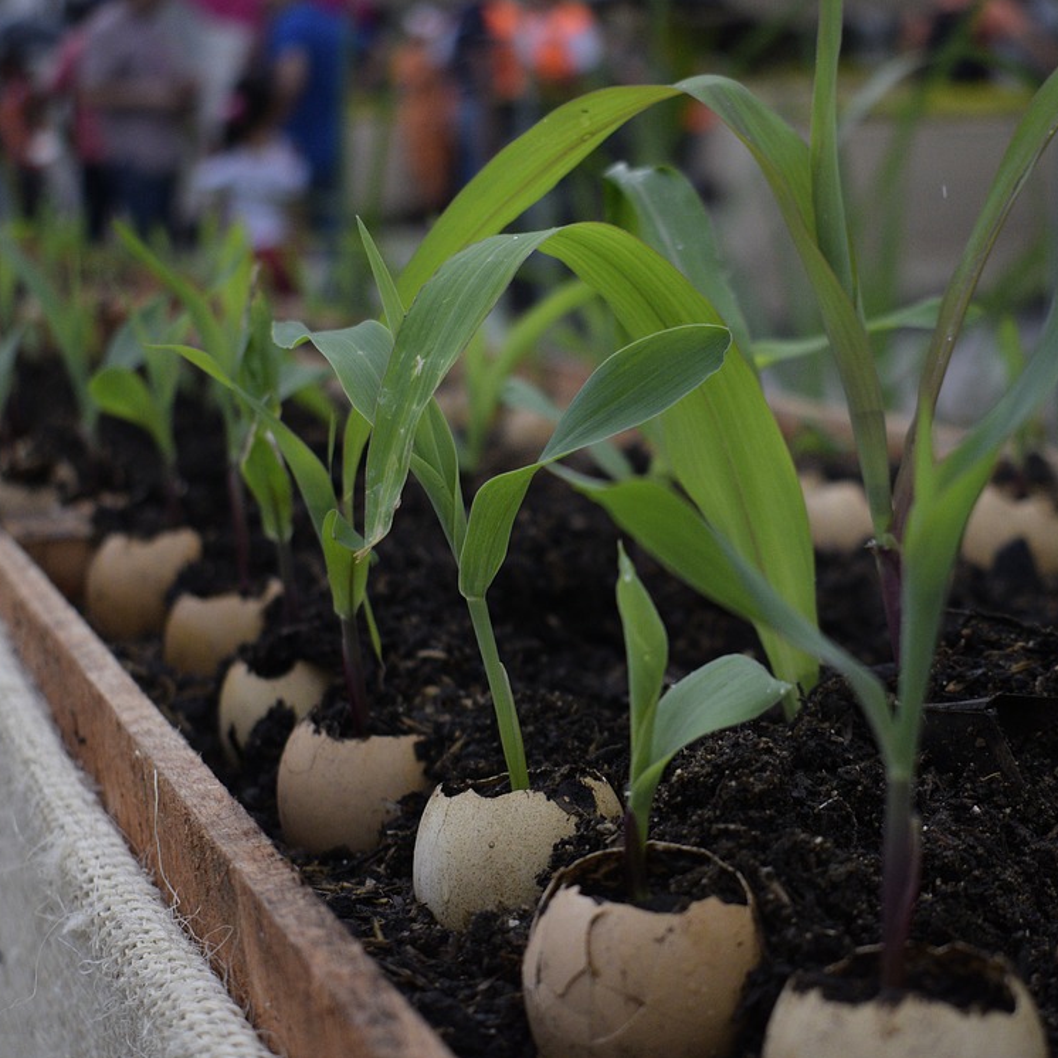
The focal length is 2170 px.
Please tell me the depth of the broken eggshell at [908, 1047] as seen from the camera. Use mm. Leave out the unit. 374
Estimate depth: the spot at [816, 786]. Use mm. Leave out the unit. 470
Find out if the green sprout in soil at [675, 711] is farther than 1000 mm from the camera no
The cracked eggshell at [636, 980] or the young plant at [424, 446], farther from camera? young plant
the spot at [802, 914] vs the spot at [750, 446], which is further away spot at [750, 446]
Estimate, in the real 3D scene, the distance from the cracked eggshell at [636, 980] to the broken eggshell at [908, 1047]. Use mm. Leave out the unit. 56
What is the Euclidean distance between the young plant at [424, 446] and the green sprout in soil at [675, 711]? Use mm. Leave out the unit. 106
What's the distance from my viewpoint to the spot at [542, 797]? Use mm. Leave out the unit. 468
